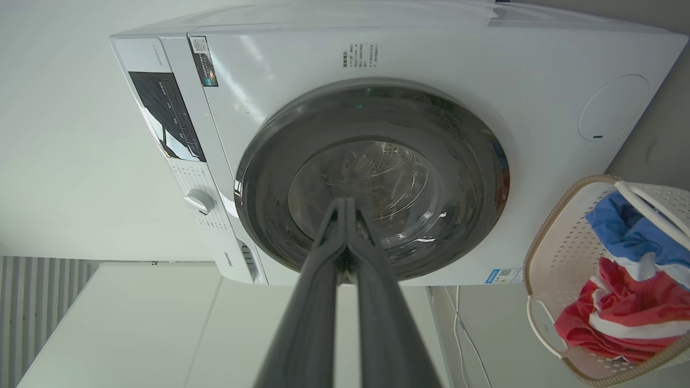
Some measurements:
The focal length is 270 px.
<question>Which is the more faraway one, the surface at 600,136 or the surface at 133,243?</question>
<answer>The surface at 133,243</answer>
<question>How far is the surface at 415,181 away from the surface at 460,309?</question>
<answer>991 millimeters</answer>
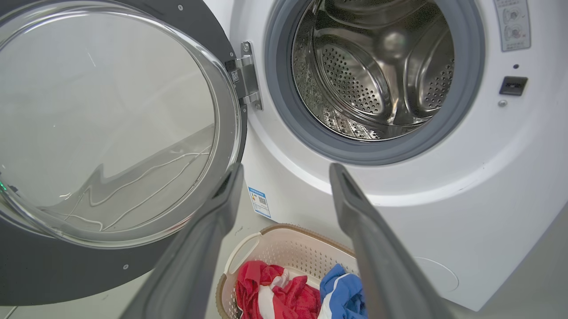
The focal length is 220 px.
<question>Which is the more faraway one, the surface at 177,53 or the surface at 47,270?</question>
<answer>The surface at 177,53</answer>
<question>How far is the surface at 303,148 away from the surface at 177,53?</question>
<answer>297 millimeters</answer>
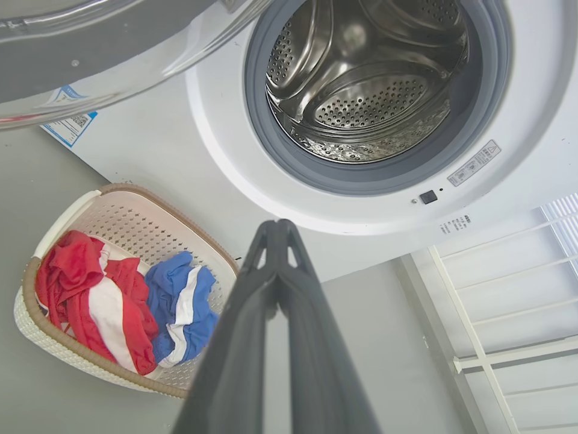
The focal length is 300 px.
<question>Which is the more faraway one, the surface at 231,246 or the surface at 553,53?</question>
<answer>The surface at 231,246</answer>
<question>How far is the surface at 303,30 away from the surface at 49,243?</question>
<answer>664 millimeters</answer>
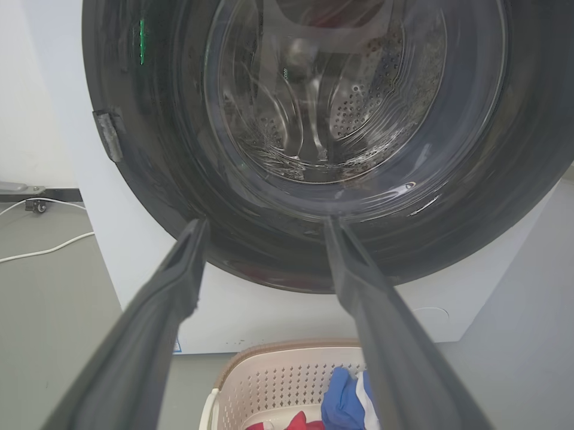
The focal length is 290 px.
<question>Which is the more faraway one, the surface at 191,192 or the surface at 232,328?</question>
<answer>The surface at 232,328</answer>
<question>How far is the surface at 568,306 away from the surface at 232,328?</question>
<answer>808 millimeters</answer>
